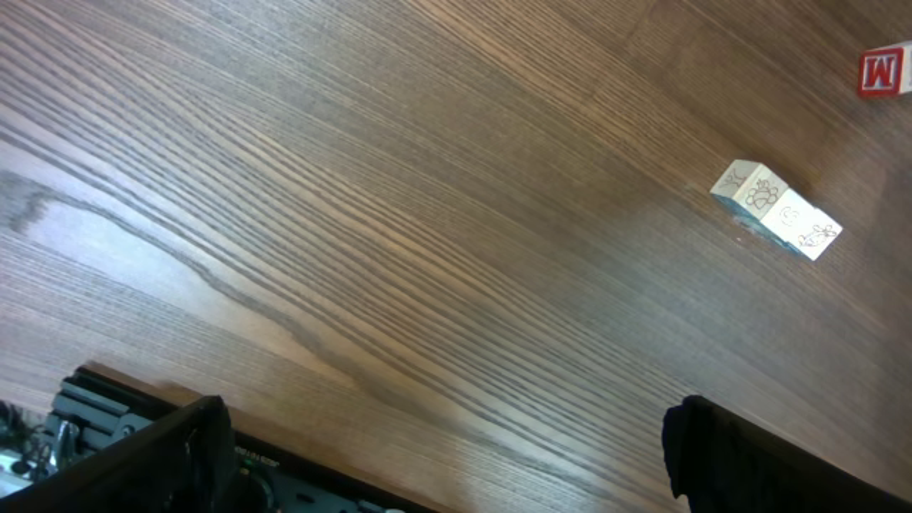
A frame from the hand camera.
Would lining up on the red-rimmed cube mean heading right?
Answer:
Yep
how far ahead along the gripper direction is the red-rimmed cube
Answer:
269 mm
